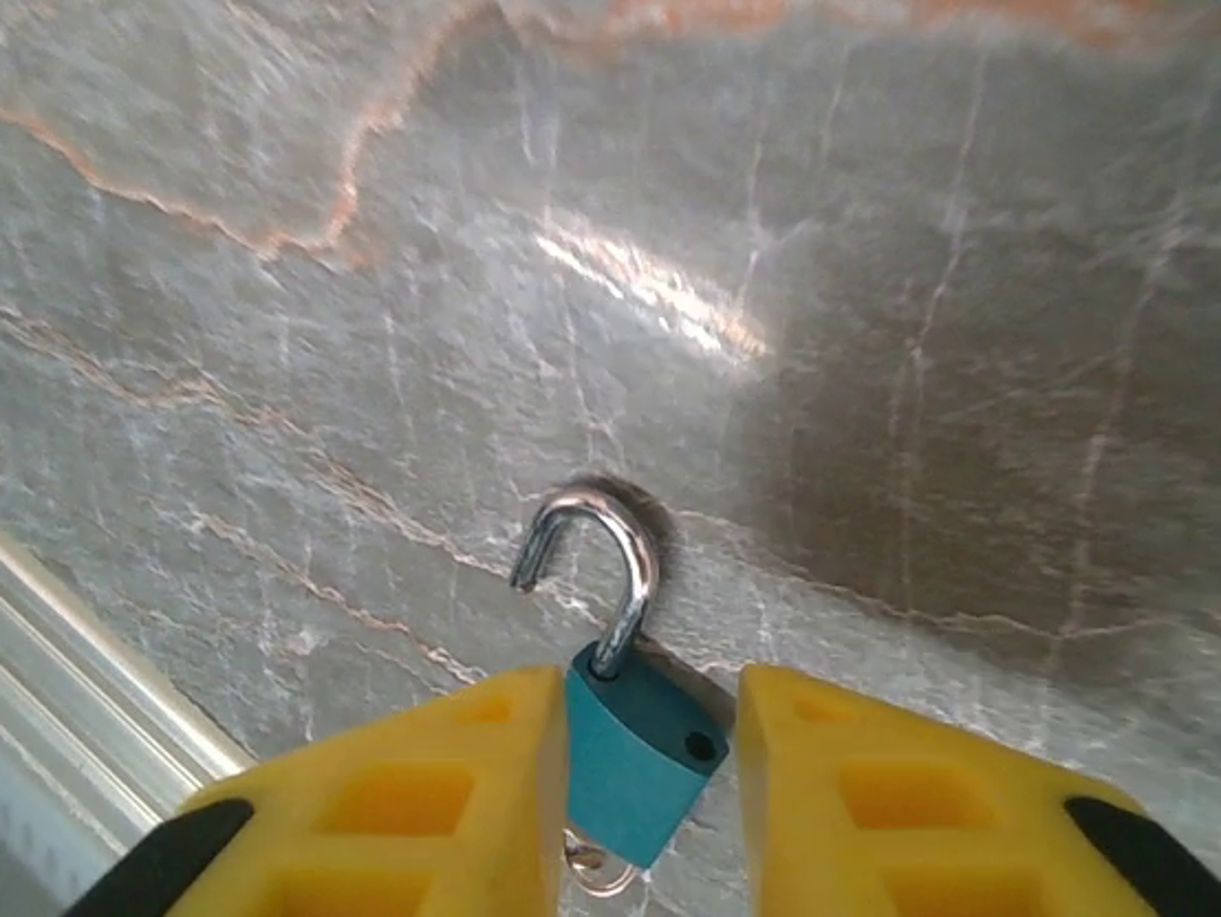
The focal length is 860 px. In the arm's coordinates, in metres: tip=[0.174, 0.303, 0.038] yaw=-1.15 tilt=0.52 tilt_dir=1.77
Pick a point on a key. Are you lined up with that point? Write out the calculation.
Key: pixel (591, 867)
Where the gripper would land: (739, 599)
Gap right in the image ≈ -0.024 m
Gap up in the image ≈ -0.059 m
Image right, in the arm's axes = (cos(yaw), sin(yaw)) = (cos(-1.15), sin(-1.15)) = (0.408, -0.913)
Image up, in the arm's axes = (-sin(yaw), cos(yaw)) = (0.913, 0.408)
Move = gap right × image right + gap up × image up = -0.024 × (0.408, -0.913) + (-0.059) × (0.913, 0.408) = (-0.064, -0.002) m
New position = tip + move = (0.174, 0.303) + (-0.064, -0.002) = (0.110, 0.301) m
Length of the move = √((-0.064)² + (-0.002)²) = 0.064 m
Lined up (within 0.02 m)? 0.064 ≥ 0.02, so no
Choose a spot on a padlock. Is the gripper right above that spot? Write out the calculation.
Padlock: pixel (638, 763)
Where the gripper would land: (739, 599)
Gap right in the image ≈ -0.009 m
Gap up in the image ≈ -0.022 m
Image right, in the arm's axes = (cos(yaw), sin(yaw)) = (cos(-1.15), sin(-1.15)) = (0.408, -0.913)
Image up, in the arm's axes = (-sin(yaw), cos(yaw)) = (0.913, 0.408)
Move = gap right × image right + gap up × image up = -0.009 × (0.408, -0.913) + (-0.022) × (0.913, 0.408) = (-0.024, -0.001) m
New position = tip + move = (0.174, 0.303) + (-0.024, -0.001) = (0.150, 0.302) m
Length of the move = √((-0.024)² + (-0.001)²) = 0.024 m
Lined up (within 0.02 m)? 0.024 ≥ 0.02, so no
